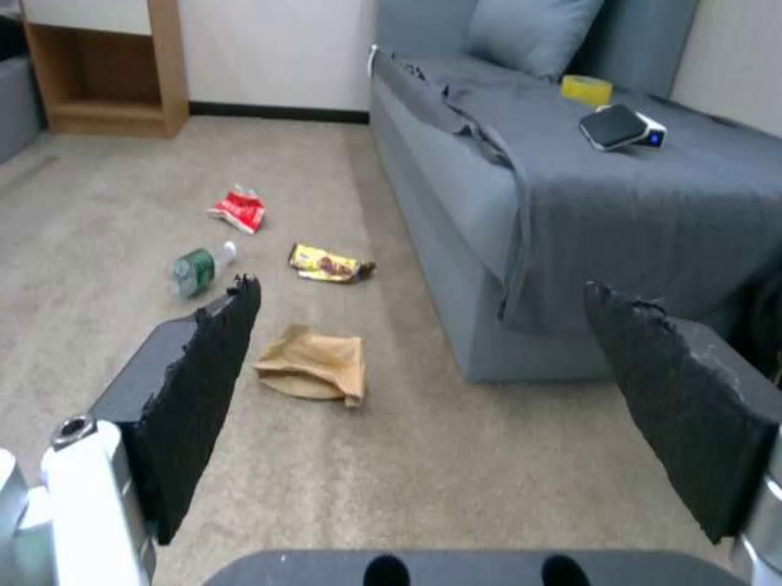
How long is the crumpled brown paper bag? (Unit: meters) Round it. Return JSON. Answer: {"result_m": 0.18}
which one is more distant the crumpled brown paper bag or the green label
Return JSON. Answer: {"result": "green label"}
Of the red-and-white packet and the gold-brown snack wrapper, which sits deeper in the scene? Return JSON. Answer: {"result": "red-and-white packet"}
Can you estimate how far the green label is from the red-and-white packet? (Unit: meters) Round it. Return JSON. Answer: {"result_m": 0.34}
